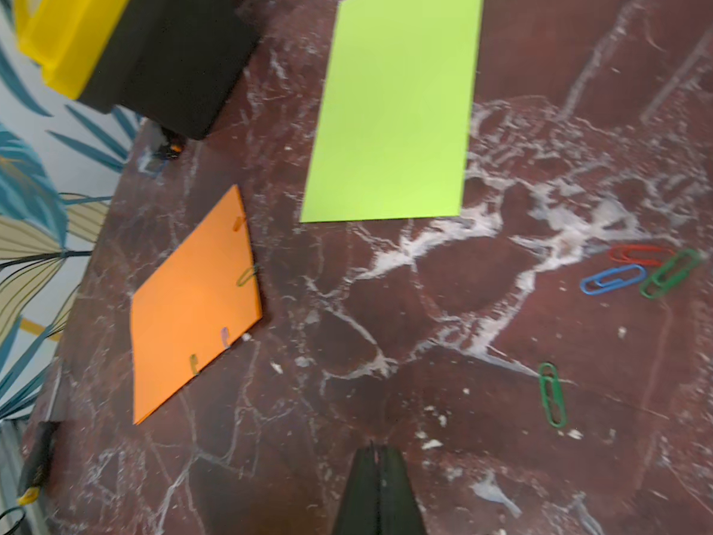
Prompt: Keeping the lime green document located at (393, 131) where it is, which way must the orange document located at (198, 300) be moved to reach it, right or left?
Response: right

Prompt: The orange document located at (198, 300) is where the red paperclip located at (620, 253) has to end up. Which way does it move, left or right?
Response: left

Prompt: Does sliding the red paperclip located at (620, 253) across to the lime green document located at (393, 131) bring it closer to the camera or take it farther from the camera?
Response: farther

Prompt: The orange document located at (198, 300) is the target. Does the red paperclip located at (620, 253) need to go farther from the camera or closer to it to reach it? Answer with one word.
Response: farther

